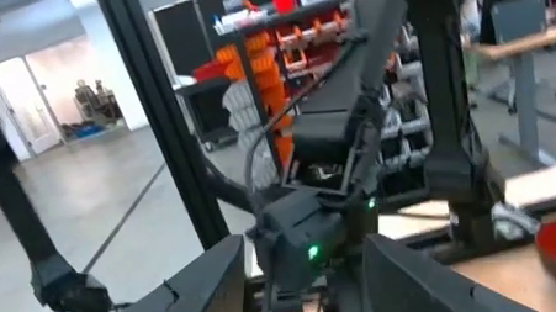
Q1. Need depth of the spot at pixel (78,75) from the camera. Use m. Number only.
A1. 4.95

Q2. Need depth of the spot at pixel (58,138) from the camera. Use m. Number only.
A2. 5.03

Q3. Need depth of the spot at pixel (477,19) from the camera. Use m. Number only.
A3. 2.04

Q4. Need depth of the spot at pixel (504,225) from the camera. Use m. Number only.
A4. 0.58

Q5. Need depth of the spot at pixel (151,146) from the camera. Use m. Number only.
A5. 5.14

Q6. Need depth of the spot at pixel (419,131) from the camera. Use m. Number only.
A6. 2.15

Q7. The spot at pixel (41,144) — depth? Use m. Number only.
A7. 4.99

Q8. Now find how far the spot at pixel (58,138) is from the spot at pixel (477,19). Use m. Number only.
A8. 4.86

